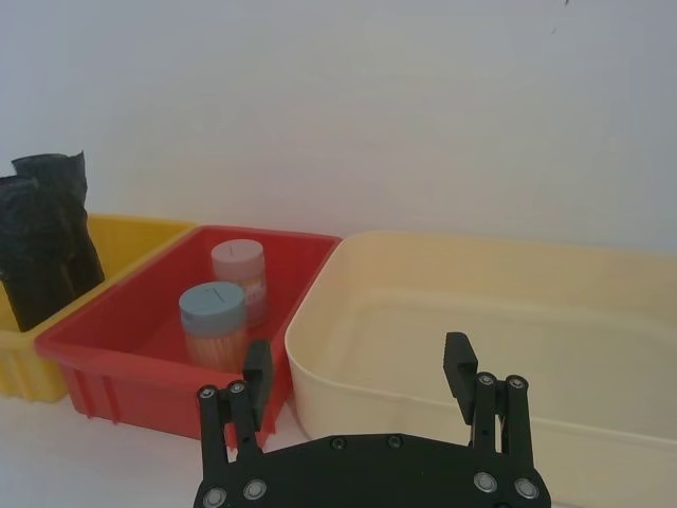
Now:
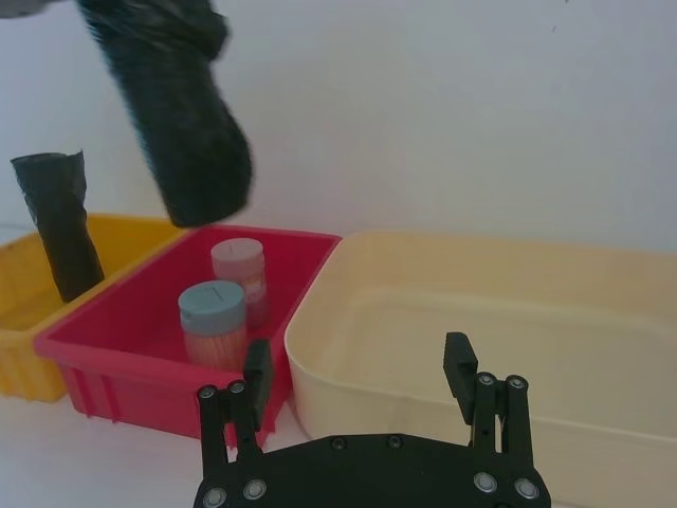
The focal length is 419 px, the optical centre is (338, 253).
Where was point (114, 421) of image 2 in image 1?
[115, 422]
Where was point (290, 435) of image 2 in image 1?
[290, 435]
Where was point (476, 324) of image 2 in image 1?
[475, 324]
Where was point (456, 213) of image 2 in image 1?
[456, 214]
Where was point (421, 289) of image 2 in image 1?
[421, 290]
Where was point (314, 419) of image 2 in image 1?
[314, 420]
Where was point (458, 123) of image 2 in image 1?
[458, 124]
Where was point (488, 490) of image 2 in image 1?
on the gripper
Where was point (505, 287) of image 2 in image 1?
[504, 288]
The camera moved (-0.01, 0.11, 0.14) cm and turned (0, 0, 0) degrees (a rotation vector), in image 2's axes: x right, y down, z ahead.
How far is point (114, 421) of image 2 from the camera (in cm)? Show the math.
Match in image 1: (115, 422)
Lens distortion: small
Corrected for the turn = (115, 422) rotated by (0, 0, 0) degrees = (115, 422)
Parallax in x = 115 - 114 = 1 px, too small to triangulate
Depth by eye ≈ 31.7 cm
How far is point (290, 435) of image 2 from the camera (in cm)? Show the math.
Match in image 1: (290, 435)
Lens distortion: small
Corrected for the turn = (290, 435) rotated by (0, 0, 0) degrees = (290, 435)
Parallax in x = 290 - 290 = 0 px, too small to triangulate
Depth by eye ≈ 30.9 cm
